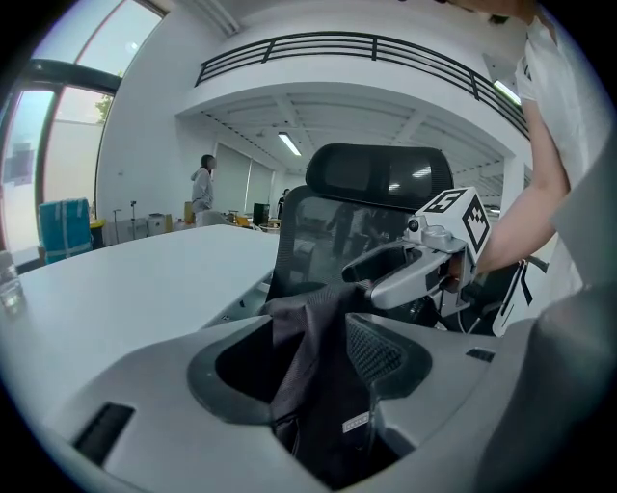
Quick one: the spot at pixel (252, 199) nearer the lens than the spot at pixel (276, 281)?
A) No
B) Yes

A

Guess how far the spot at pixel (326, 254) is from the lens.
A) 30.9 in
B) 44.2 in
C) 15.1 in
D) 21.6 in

C

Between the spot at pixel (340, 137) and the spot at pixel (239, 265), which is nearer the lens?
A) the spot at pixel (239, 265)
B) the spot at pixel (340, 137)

A

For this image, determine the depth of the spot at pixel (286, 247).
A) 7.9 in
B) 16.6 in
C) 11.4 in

B

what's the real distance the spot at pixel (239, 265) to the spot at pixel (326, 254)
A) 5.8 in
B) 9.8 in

B

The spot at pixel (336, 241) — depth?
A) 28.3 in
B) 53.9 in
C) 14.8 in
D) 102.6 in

C

